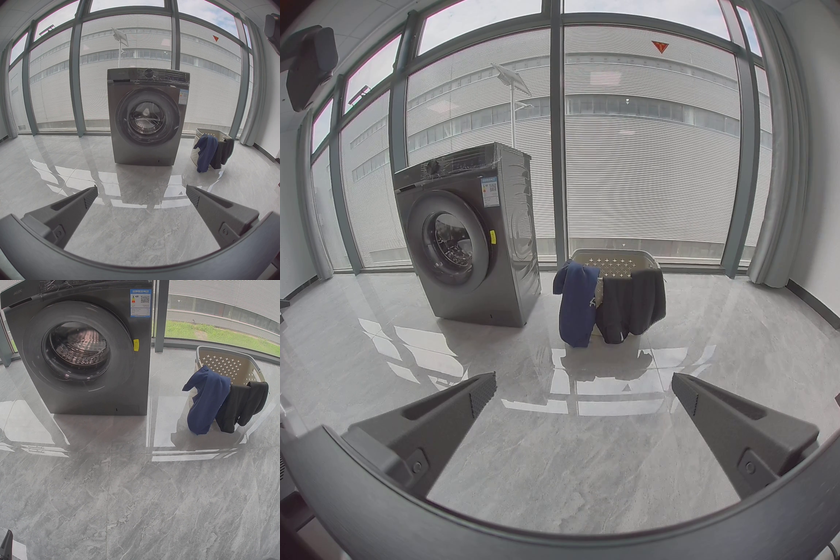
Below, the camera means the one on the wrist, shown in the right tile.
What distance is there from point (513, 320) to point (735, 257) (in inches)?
68.33

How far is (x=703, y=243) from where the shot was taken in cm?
134.1

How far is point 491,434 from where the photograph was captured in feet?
1.621

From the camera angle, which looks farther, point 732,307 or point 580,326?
point 732,307

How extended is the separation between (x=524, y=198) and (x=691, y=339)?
1068 mm

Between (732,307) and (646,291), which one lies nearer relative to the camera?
(646,291)

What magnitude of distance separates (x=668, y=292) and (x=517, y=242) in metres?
1.008

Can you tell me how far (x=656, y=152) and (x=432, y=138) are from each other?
180.2cm

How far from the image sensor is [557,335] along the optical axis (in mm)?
899

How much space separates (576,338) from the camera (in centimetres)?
77.1

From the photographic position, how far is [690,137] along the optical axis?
98.7 cm

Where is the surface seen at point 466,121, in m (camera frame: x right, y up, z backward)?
(-0.750, 1.214, -1.131)

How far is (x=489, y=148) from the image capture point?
576 mm

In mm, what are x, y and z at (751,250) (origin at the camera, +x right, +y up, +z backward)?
(1753, 276, -1232)

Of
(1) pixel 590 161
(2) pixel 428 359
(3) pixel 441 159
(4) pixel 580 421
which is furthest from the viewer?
(1) pixel 590 161

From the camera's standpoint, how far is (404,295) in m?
1.355

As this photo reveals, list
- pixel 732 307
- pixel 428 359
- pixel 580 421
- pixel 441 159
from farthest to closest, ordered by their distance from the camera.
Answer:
pixel 732 307 > pixel 428 359 > pixel 441 159 > pixel 580 421

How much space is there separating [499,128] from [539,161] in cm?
41.3

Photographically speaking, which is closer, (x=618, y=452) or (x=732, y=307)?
(x=618, y=452)

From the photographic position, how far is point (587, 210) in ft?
4.527

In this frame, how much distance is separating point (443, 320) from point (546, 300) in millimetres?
636

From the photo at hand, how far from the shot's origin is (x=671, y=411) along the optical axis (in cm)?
49.6

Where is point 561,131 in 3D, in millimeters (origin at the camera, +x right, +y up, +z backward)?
(-11, 952, -1034)
